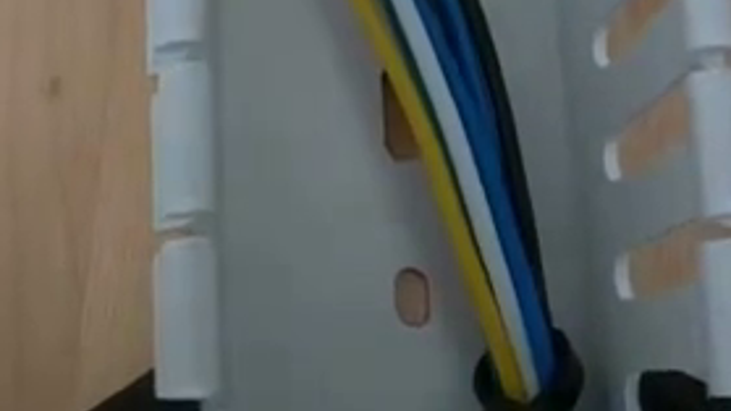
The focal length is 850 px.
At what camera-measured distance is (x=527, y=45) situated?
4.55 inches

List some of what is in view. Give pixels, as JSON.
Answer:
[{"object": "cables", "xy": [462, 155]}]

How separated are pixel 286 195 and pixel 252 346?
2.0cm

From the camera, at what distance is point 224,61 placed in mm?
111

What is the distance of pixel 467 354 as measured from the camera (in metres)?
0.107

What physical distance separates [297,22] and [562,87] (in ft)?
0.119

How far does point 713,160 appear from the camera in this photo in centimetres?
8.0

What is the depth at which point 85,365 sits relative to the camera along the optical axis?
106mm

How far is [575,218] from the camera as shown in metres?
0.112

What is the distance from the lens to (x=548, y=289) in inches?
4.37

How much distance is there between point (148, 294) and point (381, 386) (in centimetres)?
3.2

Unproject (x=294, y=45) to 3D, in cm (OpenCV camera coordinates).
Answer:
(-0.9, -2.1, 11.2)

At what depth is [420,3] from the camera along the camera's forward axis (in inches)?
4.12

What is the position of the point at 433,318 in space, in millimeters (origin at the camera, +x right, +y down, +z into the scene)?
(9, 14, 108)

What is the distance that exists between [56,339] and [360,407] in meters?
0.040
